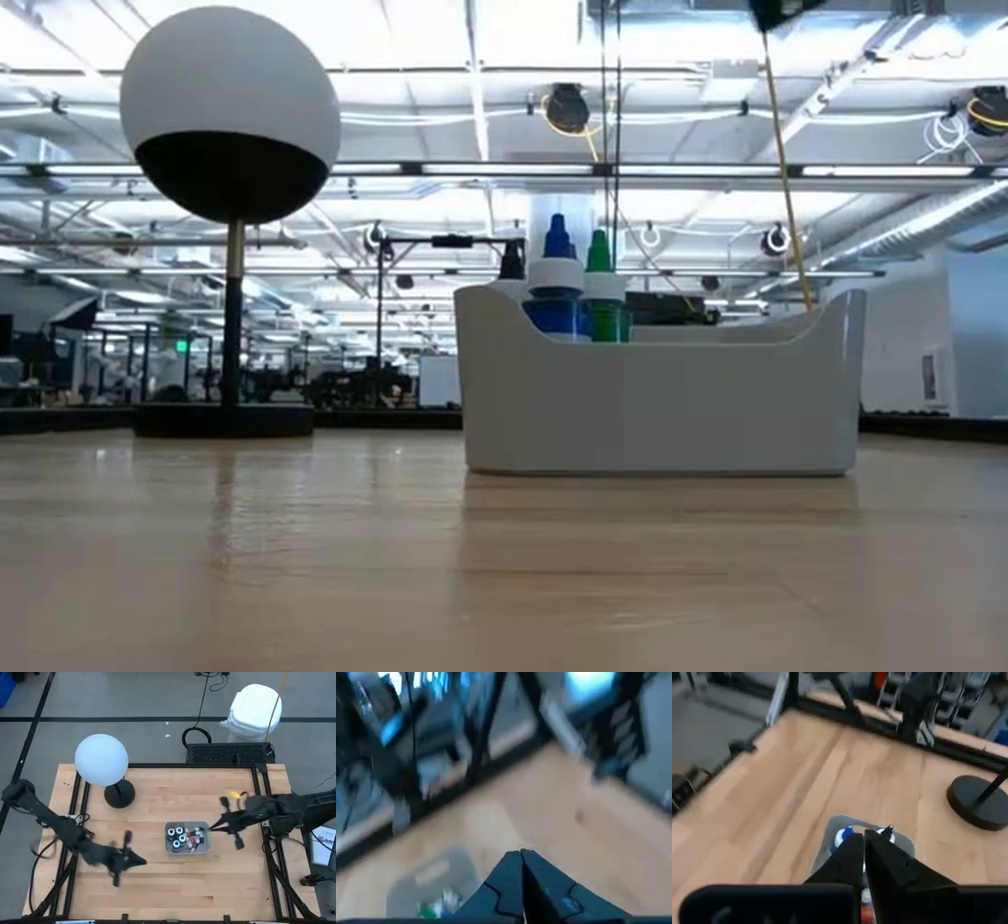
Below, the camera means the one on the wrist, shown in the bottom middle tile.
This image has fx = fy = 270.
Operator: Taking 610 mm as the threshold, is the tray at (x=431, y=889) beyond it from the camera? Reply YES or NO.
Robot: NO
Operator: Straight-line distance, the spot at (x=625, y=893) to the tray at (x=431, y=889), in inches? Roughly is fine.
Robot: 10 in
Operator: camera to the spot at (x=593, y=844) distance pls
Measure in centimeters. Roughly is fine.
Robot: 39 cm
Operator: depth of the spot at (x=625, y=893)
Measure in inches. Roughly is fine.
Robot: 13 in
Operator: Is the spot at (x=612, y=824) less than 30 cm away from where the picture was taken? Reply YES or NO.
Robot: NO
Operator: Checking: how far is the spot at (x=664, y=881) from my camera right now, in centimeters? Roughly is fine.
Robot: 31 cm
